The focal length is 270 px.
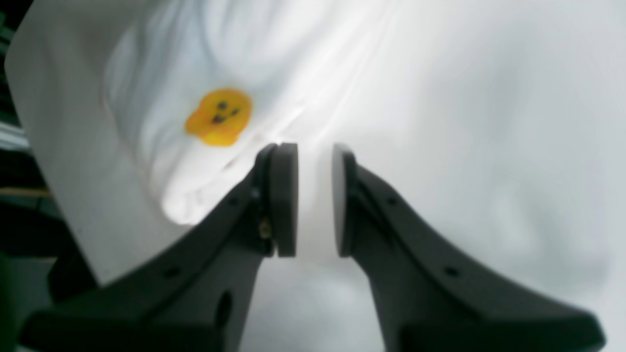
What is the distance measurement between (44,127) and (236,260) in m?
0.338

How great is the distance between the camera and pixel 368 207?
8.2 cm

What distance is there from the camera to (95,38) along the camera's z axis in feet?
0.890

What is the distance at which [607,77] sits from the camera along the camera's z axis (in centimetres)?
11.5

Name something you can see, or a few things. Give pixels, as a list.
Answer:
- star [219,116]

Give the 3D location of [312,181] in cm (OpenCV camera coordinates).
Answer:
(-0.1, 0.3, 16.0)

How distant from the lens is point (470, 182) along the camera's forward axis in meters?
0.129

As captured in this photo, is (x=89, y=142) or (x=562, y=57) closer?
(x=562, y=57)

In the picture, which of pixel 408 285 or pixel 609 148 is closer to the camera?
pixel 408 285

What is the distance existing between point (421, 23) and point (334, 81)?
5.7cm

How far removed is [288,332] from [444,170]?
0.401ft

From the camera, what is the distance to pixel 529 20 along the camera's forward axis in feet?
0.426

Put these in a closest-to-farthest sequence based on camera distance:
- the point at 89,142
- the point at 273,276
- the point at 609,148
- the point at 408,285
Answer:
1. the point at 408,285
2. the point at 609,148
3. the point at 273,276
4. the point at 89,142

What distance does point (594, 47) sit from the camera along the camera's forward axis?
0.389 ft

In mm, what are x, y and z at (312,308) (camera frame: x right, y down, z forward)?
(-1, 74, 149)

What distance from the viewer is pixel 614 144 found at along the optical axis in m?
0.111

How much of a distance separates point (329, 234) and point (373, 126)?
0.216 ft

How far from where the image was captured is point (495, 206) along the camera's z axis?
12.5cm
